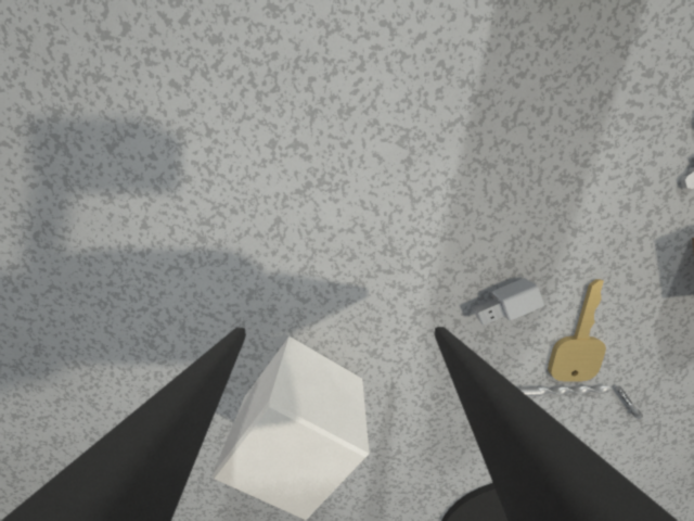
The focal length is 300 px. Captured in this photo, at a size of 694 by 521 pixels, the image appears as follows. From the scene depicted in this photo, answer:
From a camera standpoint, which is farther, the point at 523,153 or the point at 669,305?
the point at 669,305

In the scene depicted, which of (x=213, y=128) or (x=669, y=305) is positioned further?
(x=669, y=305)

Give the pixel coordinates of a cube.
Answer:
[296,432]

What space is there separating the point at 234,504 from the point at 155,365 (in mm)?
116

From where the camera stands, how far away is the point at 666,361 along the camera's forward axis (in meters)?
0.170

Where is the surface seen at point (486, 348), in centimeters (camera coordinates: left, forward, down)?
(-7.8, 16.5, 4.9)

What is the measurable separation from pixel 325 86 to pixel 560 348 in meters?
0.178

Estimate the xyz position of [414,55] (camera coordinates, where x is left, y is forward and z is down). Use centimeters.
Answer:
(-2.8, 12.2, -8.4)

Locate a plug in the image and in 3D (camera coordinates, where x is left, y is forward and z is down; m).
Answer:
(510, 302), at (-0.079, 0.143, 0.020)

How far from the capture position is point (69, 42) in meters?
0.119

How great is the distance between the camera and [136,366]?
166 mm

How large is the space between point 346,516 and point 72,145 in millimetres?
267

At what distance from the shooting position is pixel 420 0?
11.6cm

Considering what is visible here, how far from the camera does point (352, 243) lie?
0.478ft

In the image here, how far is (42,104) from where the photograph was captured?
12.5 centimetres

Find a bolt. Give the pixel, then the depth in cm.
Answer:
(629, 403), 17.4 cm

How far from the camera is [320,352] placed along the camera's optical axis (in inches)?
6.48

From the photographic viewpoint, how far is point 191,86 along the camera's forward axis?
0.124 meters

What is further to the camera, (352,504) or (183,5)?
(352,504)

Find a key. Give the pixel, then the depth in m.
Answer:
(581, 346), 0.162 m

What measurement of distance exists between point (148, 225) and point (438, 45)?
0.496ft
